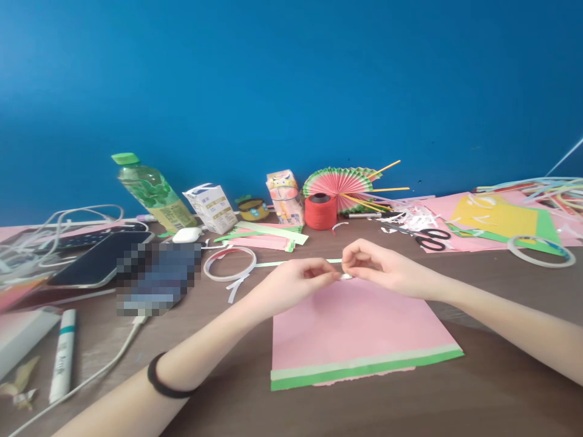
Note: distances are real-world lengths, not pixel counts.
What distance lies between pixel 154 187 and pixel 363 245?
379mm

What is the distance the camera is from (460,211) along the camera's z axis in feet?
1.319

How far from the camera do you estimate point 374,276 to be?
0.212 metres

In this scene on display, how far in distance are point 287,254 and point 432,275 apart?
0.780ft

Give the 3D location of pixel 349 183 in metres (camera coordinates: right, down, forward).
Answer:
(0.118, -0.094, 0.377)

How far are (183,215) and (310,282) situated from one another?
35.7cm

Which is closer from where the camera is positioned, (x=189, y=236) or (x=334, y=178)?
(x=334, y=178)

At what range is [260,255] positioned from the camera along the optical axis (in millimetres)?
373

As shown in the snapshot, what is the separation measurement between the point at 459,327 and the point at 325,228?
28.2 centimetres

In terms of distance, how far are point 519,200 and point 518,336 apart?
0.468 metres

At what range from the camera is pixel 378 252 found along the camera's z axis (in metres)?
0.212

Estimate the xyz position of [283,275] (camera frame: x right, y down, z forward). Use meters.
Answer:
(-0.008, 0.084, 0.218)

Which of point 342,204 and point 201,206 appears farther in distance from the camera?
point 342,204

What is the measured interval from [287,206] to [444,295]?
33.9 cm

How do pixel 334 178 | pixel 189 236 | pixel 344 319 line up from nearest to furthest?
pixel 344 319, pixel 334 178, pixel 189 236

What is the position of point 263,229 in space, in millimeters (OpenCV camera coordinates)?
(-57, 31, 420)

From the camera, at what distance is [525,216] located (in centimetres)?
35.9

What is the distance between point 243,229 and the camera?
1.413 feet

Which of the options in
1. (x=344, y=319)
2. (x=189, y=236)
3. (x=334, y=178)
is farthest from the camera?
(x=189, y=236)

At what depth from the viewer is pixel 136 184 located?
1.220ft

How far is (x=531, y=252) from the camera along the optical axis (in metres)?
0.292

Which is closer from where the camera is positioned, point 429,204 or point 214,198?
point 214,198

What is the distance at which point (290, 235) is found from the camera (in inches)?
15.64
